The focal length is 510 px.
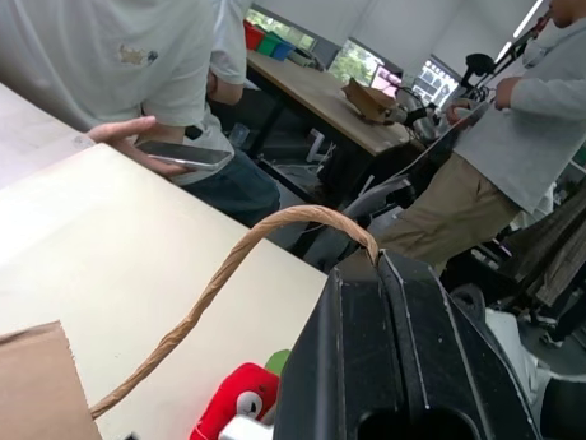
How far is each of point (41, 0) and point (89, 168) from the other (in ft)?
0.927

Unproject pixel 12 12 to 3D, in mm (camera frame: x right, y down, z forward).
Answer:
(-377, -280, 718)

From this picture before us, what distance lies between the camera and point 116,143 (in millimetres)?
749

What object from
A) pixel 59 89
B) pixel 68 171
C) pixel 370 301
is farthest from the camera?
pixel 59 89

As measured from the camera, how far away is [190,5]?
2.770 ft

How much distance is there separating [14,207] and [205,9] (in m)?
0.547

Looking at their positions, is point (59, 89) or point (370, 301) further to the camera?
point (59, 89)

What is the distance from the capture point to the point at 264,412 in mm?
362

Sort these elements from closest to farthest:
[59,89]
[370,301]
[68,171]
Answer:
[370,301], [68,171], [59,89]

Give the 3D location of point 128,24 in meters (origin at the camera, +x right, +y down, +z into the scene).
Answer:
(-0.246, -0.293, 0.789)

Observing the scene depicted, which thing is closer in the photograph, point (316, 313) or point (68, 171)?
point (316, 313)

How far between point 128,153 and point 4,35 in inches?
8.92

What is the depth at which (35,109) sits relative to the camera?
26.38 inches

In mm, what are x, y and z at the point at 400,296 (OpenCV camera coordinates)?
(16, 11, 73)

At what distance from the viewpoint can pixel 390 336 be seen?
66 mm

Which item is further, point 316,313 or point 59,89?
point 59,89

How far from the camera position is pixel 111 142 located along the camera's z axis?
0.744m

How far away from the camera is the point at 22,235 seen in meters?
0.450

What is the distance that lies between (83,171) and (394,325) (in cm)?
59.1

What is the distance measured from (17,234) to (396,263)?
0.444 m

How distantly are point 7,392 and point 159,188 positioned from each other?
539mm

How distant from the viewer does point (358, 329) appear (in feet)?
0.221

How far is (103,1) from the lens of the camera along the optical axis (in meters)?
0.752
